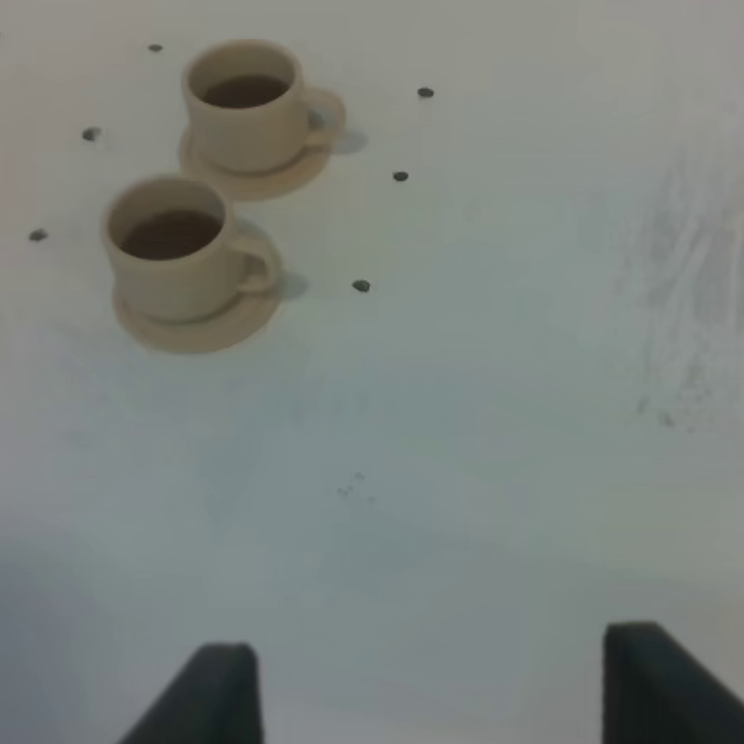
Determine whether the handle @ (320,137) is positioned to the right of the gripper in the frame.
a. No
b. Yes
a
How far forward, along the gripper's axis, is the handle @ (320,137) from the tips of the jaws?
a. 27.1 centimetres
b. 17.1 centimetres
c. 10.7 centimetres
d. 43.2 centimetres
d
